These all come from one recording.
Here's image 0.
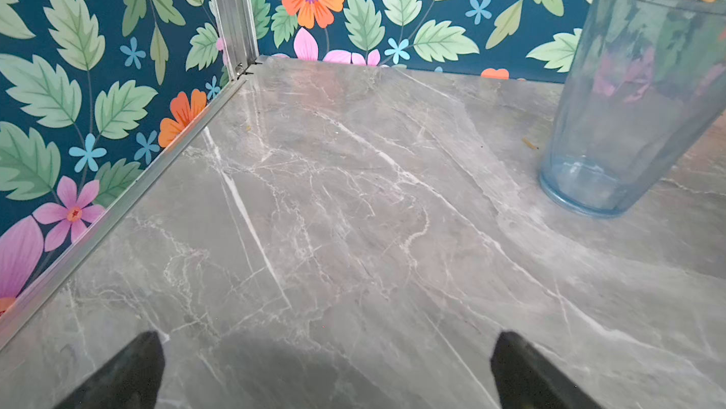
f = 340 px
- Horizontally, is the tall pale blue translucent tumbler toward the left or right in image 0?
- Right
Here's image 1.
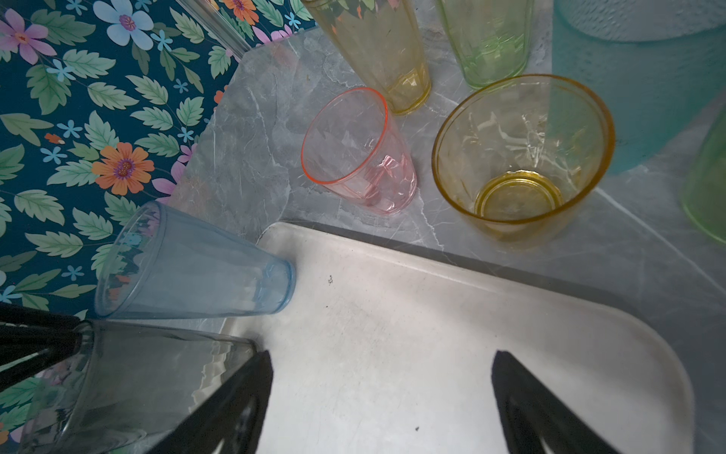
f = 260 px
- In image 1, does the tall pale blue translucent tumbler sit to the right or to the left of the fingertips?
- Left
